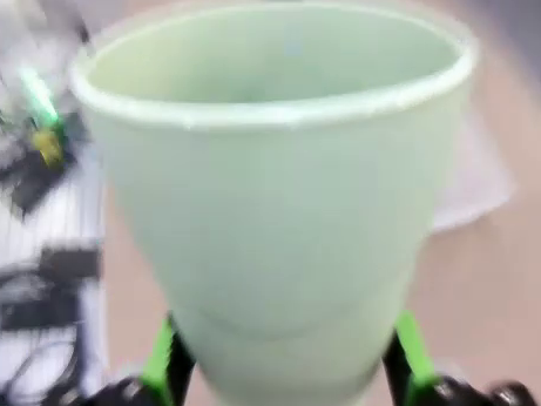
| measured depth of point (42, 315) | 542 millimetres |
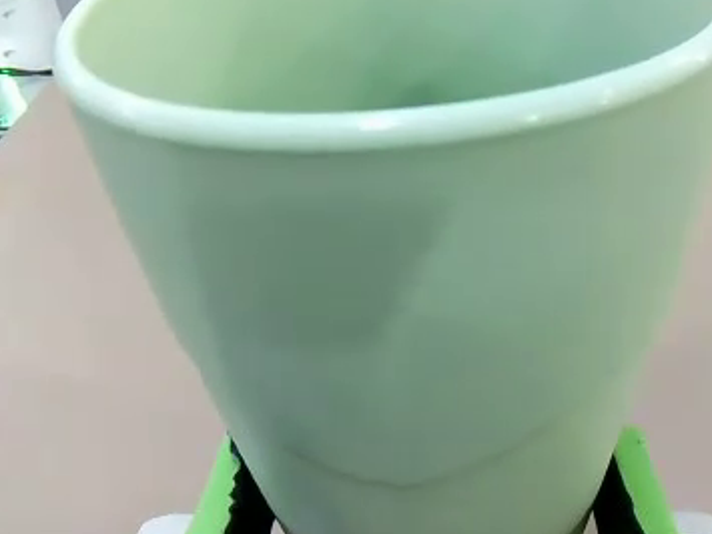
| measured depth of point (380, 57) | 118 millimetres |
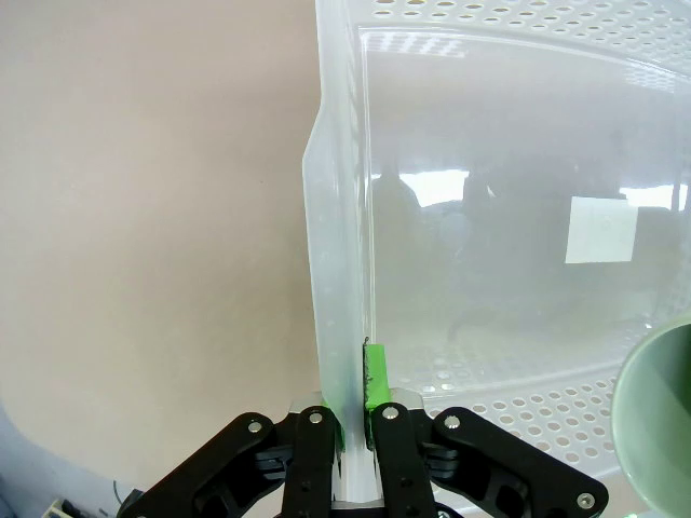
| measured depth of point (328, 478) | 82 millimetres |
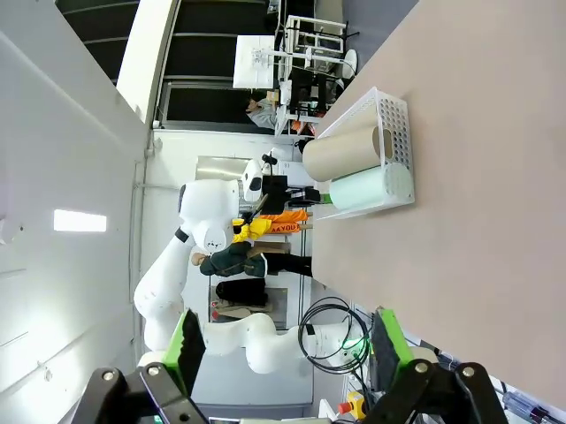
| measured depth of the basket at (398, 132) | 513 millimetres |
